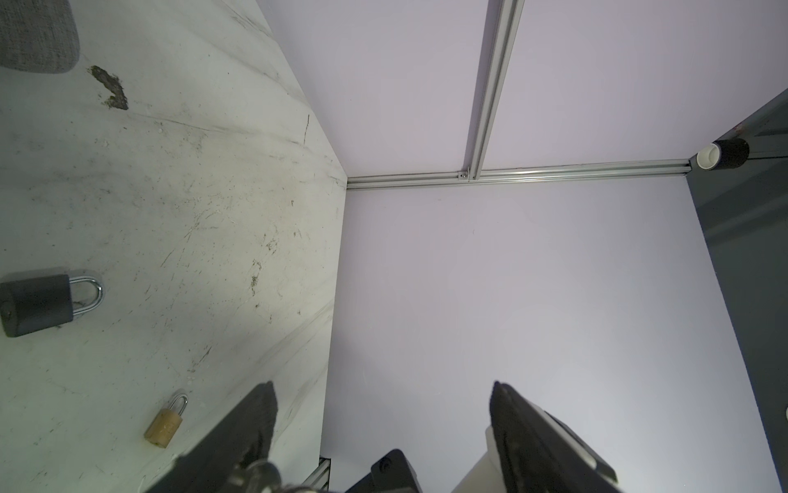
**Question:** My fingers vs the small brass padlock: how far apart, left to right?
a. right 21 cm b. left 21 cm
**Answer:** b. left 21 cm

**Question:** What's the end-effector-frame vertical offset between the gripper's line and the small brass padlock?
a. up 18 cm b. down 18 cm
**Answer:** b. down 18 cm

